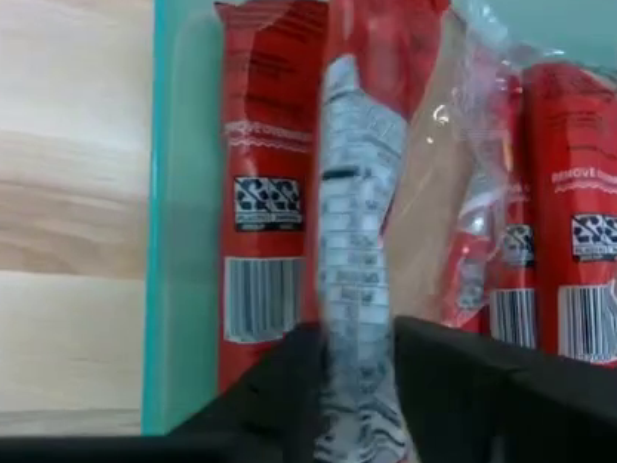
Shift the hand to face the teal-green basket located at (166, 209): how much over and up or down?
61 mm left / 14 mm up.
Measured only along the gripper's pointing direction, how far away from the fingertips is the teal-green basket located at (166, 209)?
About 68 mm.
